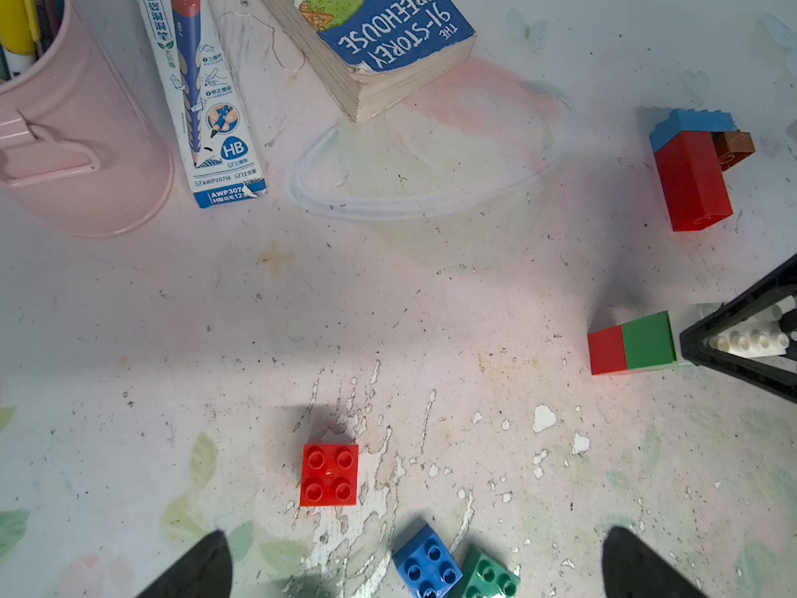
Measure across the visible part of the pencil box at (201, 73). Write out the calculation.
Physical span ≈ 4.6 cm
Edges: (162, 85), (227, 66)
Apparent span = sqrt((227 - 162)^2 + (85 - 66)^2) = 68 px
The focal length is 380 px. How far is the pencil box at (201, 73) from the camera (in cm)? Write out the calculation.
Distance = focal length * physical span / apparent span = 380 * 4.6 / 68 = 25.7 cm
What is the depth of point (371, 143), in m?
0.307
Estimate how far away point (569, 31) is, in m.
0.377
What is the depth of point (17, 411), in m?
0.226
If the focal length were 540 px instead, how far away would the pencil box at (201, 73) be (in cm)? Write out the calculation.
Distance = focal length * physical span / apparent span = 540 * 4.6 / 68 = 36.5 cm
